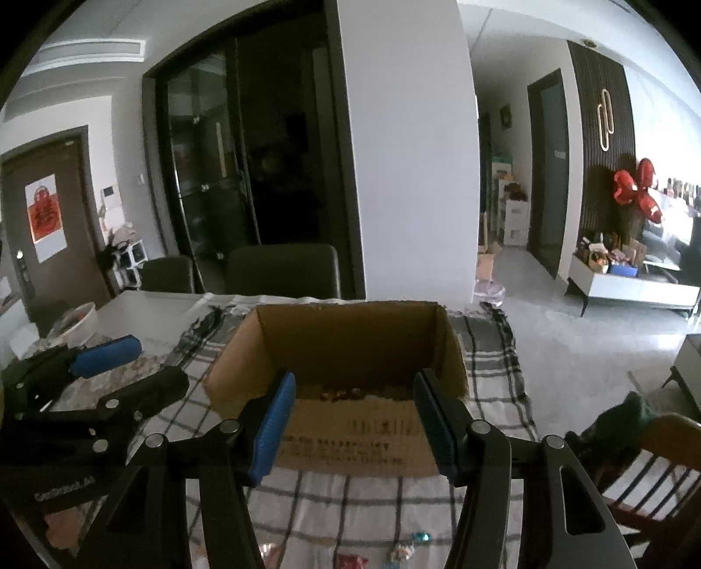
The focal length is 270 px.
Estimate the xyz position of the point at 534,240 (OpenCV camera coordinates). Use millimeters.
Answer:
(2173, -734, 2687)

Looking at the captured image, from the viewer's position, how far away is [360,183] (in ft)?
3.935

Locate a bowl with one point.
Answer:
(75, 320)

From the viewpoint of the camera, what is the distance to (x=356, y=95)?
3.213 feet

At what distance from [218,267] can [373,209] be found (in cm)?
124.4

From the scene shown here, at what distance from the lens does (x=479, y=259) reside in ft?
5.287

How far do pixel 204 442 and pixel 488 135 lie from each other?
450.8 centimetres

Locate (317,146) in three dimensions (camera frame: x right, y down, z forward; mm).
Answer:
(-209, -877, 1338)

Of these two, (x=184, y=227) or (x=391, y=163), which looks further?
(x=184, y=227)

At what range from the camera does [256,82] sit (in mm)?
1131

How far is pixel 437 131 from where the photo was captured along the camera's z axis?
1.000 metres

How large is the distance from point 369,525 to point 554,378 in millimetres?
1452

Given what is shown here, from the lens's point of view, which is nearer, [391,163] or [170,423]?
[170,423]

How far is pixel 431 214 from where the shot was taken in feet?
3.943

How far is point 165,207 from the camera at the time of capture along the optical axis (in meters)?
1.582

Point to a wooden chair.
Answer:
(649, 473)

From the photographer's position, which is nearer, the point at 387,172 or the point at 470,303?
the point at 470,303

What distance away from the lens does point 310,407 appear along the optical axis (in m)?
0.193

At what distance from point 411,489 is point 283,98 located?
1.746 meters
